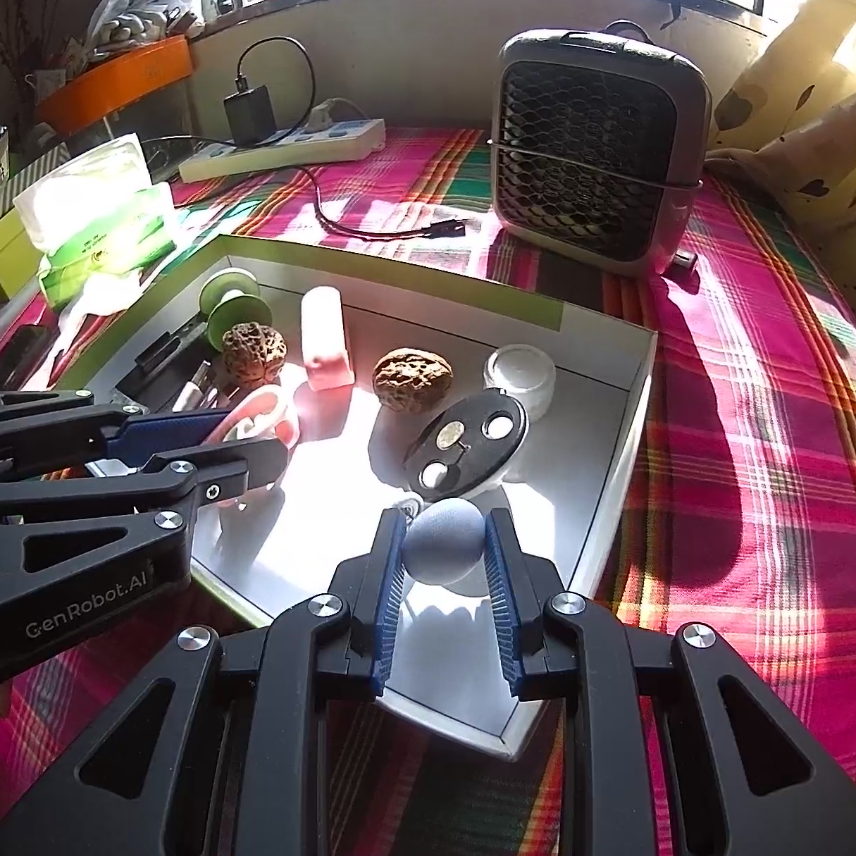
the pale grey-blue ball @ (444, 550) grasp width: 2.5 centimetres
